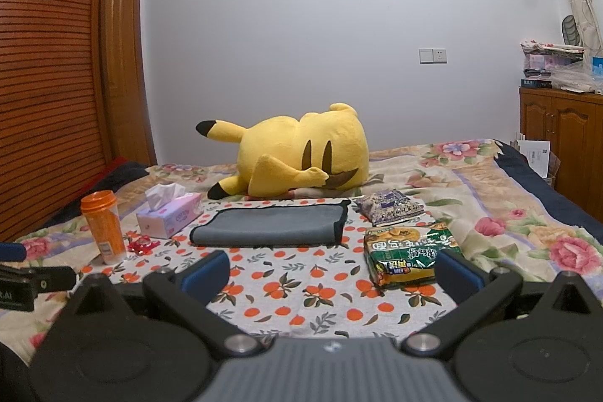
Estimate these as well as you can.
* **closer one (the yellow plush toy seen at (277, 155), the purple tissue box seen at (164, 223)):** The purple tissue box.
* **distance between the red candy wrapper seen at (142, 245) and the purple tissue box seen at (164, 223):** 2.8 inches.
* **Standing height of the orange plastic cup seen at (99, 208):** 4.9 inches.
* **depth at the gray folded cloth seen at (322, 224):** 23.9 inches.
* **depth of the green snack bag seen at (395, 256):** 16.8 inches.
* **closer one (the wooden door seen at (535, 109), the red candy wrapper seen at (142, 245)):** The red candy wrapper.
